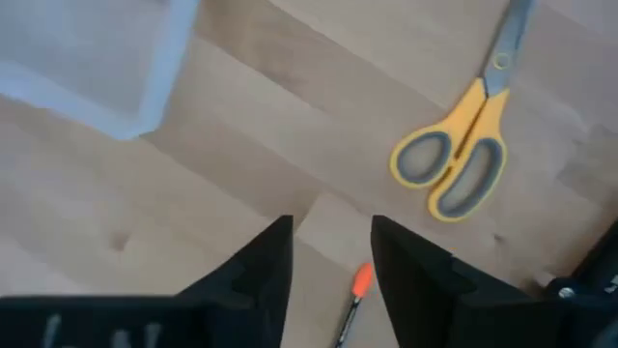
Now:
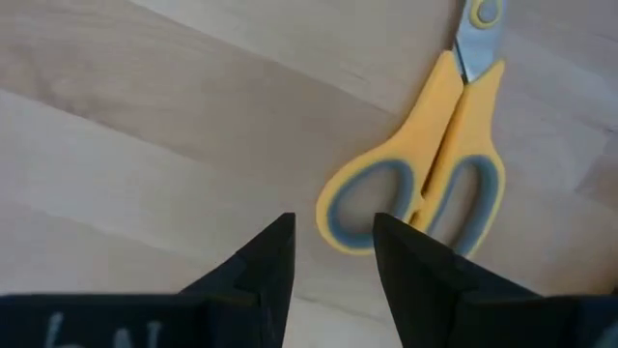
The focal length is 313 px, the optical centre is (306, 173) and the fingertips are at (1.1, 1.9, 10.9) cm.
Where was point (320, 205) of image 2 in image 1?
[394, 156]
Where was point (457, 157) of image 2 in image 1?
[477, 137]
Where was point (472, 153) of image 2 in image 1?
[486, 136]
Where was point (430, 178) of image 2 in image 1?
[461, 148]
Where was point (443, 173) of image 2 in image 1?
[469, 146]
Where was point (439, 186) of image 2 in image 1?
[466, 154]
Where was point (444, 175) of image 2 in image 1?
[469, 148]
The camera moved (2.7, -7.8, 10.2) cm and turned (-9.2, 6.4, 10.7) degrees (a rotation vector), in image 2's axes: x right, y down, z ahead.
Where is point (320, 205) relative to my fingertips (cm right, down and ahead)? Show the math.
Match in image 1: (394, 156)
Lens distortion: small
Corrected for the turn = (394, 156) rotated by (9.2, -6.4, -10.7) degrees = (350, 93)
Parallax in y = 93 - 205 = -112 px
Pixels from centre = 93 - 173 = -80 px
Depth = (focal length · move down - pixels from centre · move ahead) / parallax = (313 · (-7.8) - (-80) · 10.2) / (-112) = (-2441.4 - (-816)) / (-112) = -1625.4 / (-112) = 14.5 cm
Right of the camera = (x - centre x) · depth / focal length = (320 - 306) · 14.5 / 313 = 0.6 cm
Down from the camera = (y - centre y) · depth / focal length = (205 - 173) · 14.5 / 313 = 1.5 cm
From the fingertips = (right, down, depth) - fingertips = (0.6, 1.5, 14.5) - (1.1, 1.9, 10.9) = (-0.5, -0.4, 3.6) cm
Between the fingers? no
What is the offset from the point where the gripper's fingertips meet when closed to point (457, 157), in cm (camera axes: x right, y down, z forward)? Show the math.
Match in image 1: (477, 137)
Lens distortion: small
Corrected for the turn = (477, 137) rotated by (9.2, -6.4, -10.7) degrees = (426, 60)
Parallax in y = 60 - 157 = -97 px
Pixels from centre = 60 - 173 = -113 px
Depth = (focal length · move down - pixels from centre · move ahead) / parallax = (313 · (-7.8) - (-113) · 10.2) / (-97) = (-2441.4 - (-1152.6)) / (-97) = -1288.8 / (-97) = 13.3 cm
Right of the camera = (x - centre x) · depth / focal length = (457 - 306) · 13.3 / 313 = 6.4 cm
Down from the camera = (y - centre y) · depth / focal length = (157 - 173) · 13.3 / 313 = -0.7 cm
From the fingertips = (right, down, depth) - fingertips = (6.4, -0.7, 13.3) - (1.1, 1.9, 10.9) = (5.3, -2.6, 2.4) cm
Between the fingers? no
